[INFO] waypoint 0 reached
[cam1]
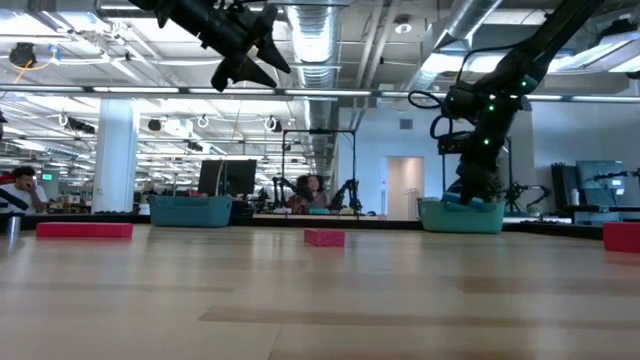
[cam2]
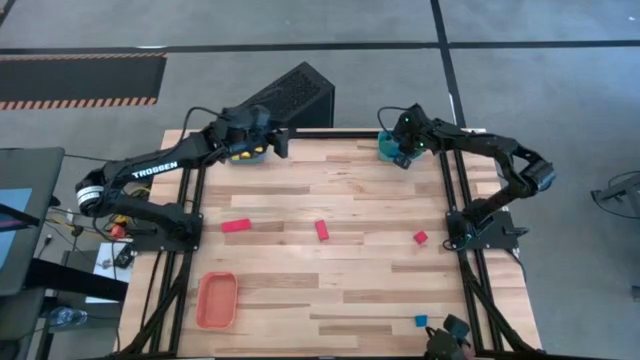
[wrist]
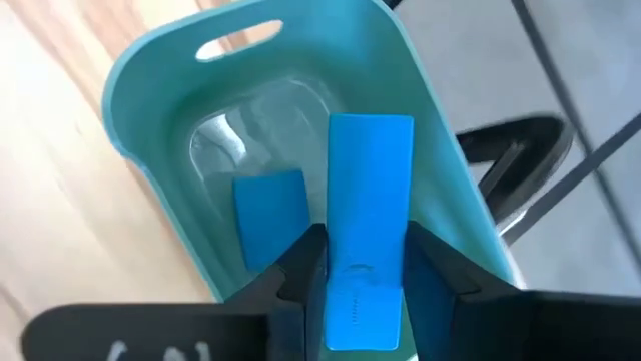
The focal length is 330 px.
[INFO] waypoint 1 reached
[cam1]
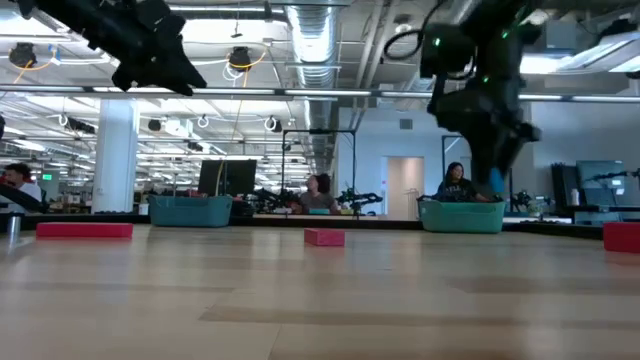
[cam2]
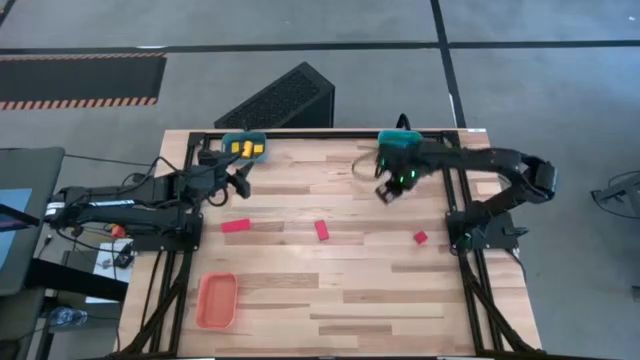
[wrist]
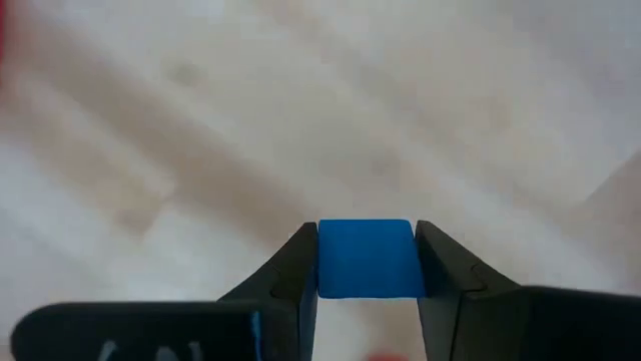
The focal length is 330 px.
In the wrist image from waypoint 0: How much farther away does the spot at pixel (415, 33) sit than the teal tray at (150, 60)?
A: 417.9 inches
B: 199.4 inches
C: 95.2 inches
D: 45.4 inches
D: 45.4 inches
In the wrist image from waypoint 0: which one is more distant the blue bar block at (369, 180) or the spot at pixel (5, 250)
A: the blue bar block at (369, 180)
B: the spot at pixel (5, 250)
B: the spot at pixel (5, 250)
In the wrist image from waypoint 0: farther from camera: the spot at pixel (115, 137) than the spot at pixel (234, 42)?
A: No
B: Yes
A: No
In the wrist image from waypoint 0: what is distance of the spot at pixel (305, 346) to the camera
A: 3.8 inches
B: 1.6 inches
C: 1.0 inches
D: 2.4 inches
D: 2.4 inches
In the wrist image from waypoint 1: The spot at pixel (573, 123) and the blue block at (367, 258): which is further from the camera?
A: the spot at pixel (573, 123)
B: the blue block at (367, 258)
A: the spot at pixel (573, 123)
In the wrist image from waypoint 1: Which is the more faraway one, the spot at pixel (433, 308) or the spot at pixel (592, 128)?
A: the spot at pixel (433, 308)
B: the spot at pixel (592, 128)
B: the spot at pixel (592, 128)
